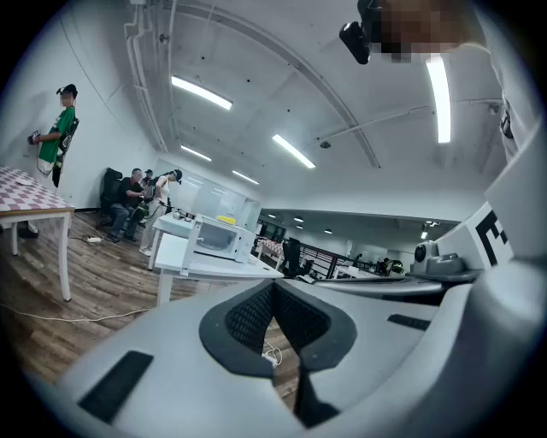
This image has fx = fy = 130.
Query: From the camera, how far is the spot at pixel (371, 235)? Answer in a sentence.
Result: The spot at pixel (371, 235) is at a depth of 5.69 meters.
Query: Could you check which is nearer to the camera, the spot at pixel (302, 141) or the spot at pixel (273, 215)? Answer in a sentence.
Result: Comparing the spot at pixel (302, 141) and the spot at pixel (273, 215), the smaller distance from the camera belongs to the spot at pixel (302, 141).
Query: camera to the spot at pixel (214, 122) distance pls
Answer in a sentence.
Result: The distance between the lens and the spot at pixel (214, 122) is 3.53 meters.
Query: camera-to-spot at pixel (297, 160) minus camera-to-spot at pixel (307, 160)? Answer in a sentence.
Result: Relative to the camera, the spot at pixel (297, 160) is deeper than the spot at pixel (307, 160) by 1.60 meters.
